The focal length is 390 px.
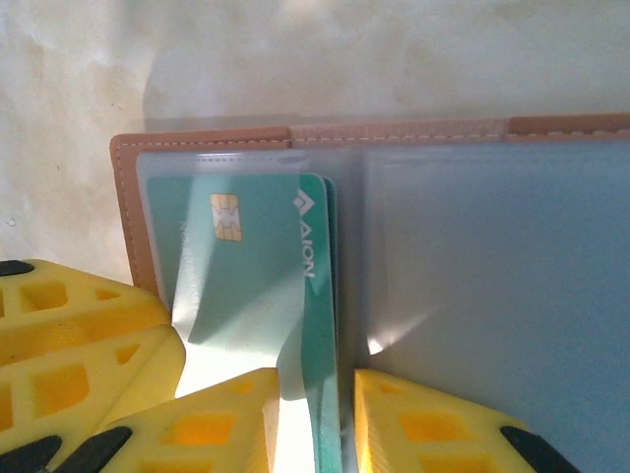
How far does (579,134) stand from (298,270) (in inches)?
2.24

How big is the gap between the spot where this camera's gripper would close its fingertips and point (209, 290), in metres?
0.036

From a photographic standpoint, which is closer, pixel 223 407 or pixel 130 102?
pixel 223 407

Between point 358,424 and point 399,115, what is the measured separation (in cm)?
6.6

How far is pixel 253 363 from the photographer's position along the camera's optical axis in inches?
3.92

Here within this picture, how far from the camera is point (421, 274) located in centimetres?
7.9

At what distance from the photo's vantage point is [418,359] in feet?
0.275

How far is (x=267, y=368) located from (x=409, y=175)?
52 mm

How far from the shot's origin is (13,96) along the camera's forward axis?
5.46 inches

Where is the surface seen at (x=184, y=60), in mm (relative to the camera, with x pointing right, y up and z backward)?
(-34, 46, -99)

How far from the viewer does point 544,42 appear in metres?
0.063

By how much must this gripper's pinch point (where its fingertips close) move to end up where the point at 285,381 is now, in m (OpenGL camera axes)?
(-0.008, 0.000, -0.003)

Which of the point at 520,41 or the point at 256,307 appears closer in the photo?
the point at 520,41

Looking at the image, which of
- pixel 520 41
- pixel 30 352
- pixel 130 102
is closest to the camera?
pixel 520 41

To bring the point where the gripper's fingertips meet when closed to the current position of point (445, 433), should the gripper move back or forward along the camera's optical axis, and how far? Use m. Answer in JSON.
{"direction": "back", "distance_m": 0.023}

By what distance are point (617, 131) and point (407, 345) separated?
54 mm

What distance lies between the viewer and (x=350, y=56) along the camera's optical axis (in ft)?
0.258

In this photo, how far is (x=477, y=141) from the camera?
0.070 metres

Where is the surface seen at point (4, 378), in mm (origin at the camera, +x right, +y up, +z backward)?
(-63, -28, -78)

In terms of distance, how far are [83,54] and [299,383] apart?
11.5 centimetres

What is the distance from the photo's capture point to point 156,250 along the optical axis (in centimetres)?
10.7

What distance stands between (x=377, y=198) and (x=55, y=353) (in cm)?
7.8

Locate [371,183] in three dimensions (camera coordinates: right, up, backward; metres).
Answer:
(0.011, 0.012, -0.079)

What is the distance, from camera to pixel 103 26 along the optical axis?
10.9 cm

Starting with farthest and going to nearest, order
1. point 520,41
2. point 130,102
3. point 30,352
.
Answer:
point 130,102 → point 30,352 → point 520,41

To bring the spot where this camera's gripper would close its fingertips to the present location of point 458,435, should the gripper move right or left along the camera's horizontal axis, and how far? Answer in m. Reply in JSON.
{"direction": "right", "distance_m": 0.024}

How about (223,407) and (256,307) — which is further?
(256,307)
